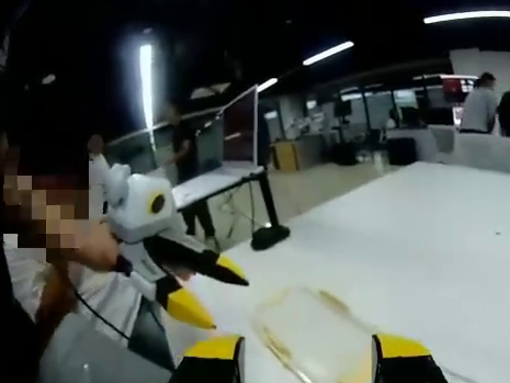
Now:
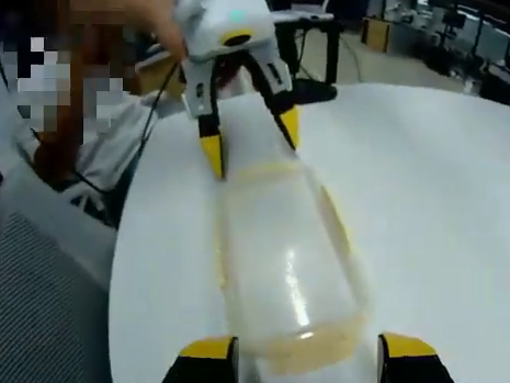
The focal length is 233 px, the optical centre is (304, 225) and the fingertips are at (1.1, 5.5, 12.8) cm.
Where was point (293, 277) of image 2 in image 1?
[329, 346]
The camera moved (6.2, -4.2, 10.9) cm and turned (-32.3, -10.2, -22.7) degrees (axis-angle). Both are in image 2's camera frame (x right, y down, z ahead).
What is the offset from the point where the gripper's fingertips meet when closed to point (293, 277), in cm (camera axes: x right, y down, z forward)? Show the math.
In image 1: (329, 346)
Lens distortion: too large to triangulate
Estimated depth ≈ 18.7 cm
Right of the camera = (x - centre x) * depth / focal length = (293 - 304) * 18.7 / 233 = -0.9 cm
Down from the camera = (y - centre y) * depth / focal length = (277 - 225) * 18.7 / 233 = 4.2 cm
From the fingertips = (right, down, depth) - fingertips = (-0.9, 4.2, 18.7) - (1.1, 5.5, 12.8) = (-2.0, -1.3, 5.9) cm
Between the fingers? no
